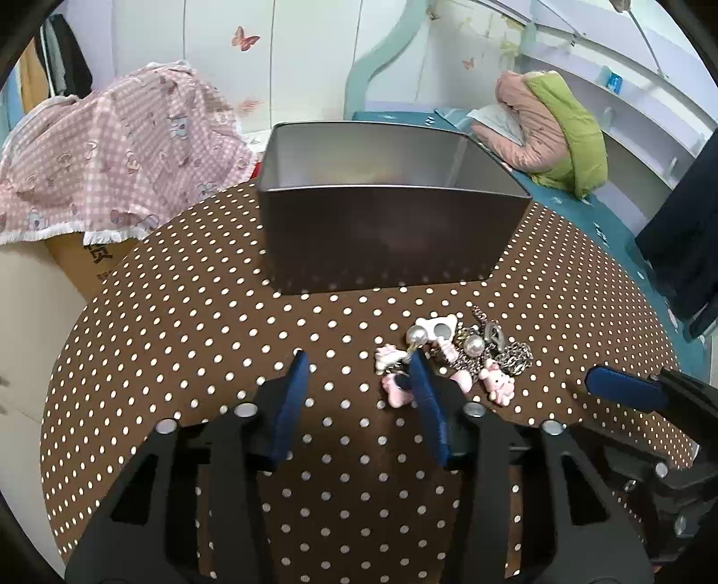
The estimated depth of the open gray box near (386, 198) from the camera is 4.5 in.
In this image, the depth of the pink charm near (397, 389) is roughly 4.6 in.
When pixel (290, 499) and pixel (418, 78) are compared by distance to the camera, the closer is pixel (290, 499).
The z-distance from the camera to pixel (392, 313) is 6.0 in.
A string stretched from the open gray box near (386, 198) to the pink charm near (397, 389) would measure 3.3 in.
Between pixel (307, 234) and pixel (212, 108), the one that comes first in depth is pixel (307, 234).
